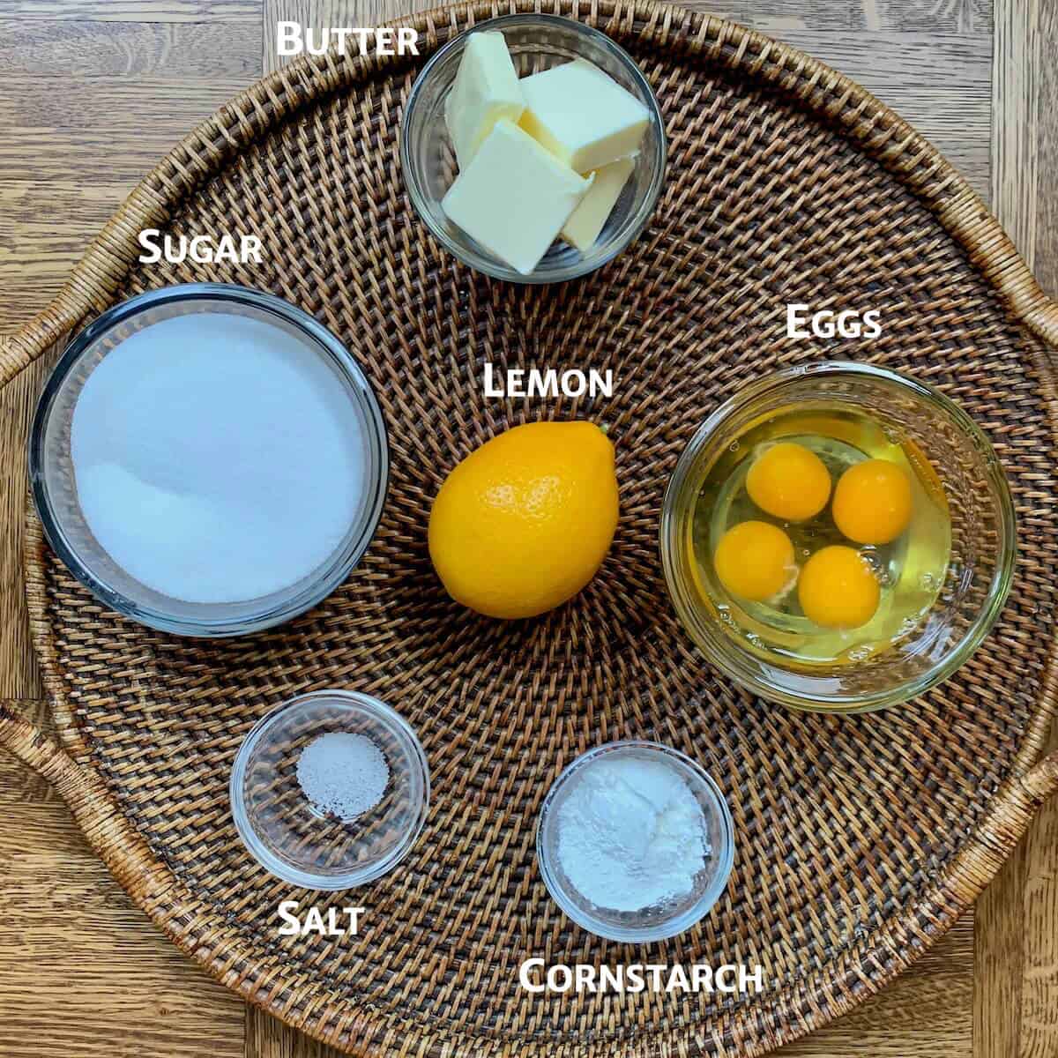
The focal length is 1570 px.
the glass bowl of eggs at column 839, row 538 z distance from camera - 0.591 m
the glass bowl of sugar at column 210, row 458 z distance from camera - 0.588 m
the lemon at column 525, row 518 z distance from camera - 0.562 m
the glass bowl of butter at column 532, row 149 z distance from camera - 0.566 m
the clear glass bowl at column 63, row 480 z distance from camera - 0.608 m
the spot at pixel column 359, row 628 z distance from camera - 0.626 m
